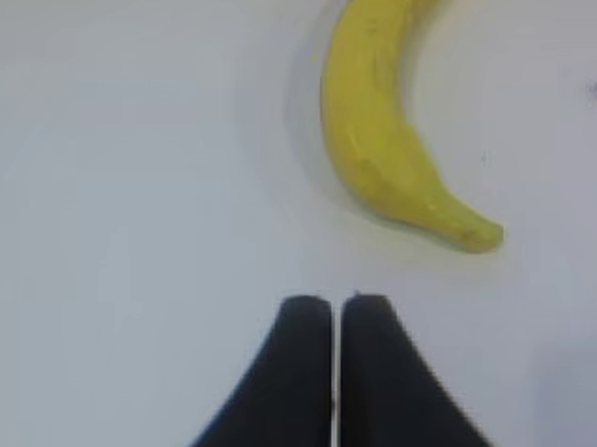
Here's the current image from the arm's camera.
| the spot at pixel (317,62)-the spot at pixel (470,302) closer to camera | the spot at pixel (470,302) |
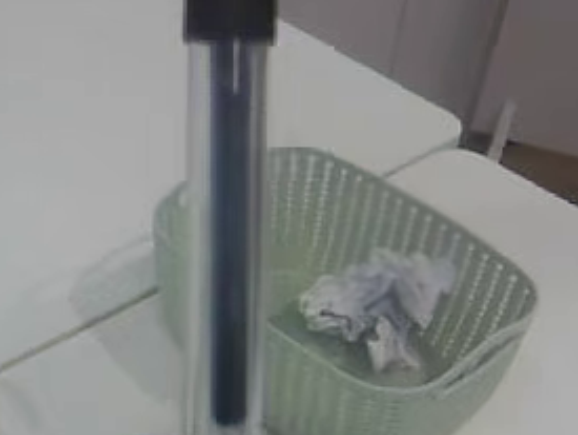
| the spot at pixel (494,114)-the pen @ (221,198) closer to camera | the pen @ (221,198) |
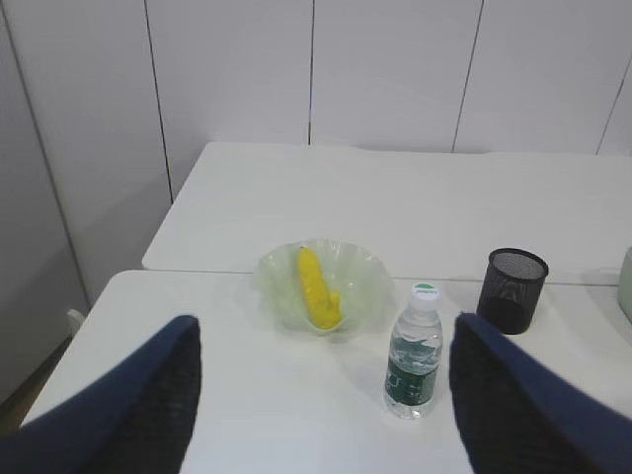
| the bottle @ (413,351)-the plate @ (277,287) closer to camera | the bottle |
